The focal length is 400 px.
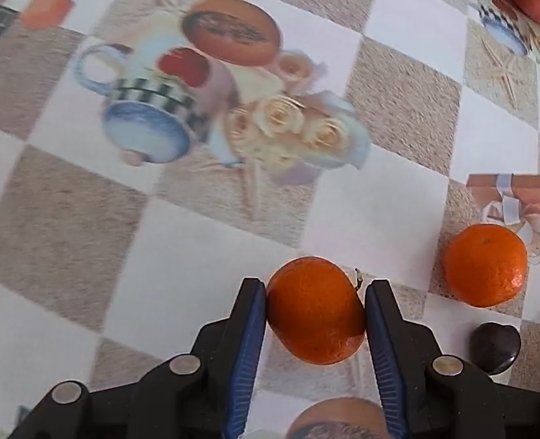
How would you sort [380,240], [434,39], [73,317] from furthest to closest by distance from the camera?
[434,39] > [380,240] > [73,317]

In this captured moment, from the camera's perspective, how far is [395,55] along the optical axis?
0.645 ft

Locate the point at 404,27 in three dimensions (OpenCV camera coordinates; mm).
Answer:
(76, -110, 202)

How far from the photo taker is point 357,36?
0.20m

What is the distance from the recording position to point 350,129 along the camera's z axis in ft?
0.60

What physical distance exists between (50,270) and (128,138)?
0.07 m

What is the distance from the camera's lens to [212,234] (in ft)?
0.53

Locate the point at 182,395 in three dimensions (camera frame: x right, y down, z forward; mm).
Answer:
(-18, 35, 73)

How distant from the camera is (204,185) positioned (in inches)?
6.51

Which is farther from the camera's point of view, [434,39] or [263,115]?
[434,39]

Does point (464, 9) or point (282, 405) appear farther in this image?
point (464, 9)

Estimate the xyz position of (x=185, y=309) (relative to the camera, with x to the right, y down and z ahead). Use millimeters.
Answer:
(-34, 36, 154)

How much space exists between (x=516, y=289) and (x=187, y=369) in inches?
5.67

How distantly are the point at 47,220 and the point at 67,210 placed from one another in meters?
0.01

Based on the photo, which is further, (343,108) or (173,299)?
(343,108)

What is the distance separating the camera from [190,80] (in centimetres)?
17.3

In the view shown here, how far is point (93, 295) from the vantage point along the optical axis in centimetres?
14.7

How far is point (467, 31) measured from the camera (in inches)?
8.39

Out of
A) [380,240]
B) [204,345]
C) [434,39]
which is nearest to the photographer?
[204,345]

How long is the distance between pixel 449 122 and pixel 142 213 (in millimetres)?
161

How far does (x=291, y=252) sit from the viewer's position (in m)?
0.17

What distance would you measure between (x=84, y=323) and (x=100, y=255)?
0.03 meters

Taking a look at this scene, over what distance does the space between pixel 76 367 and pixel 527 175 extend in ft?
0.83
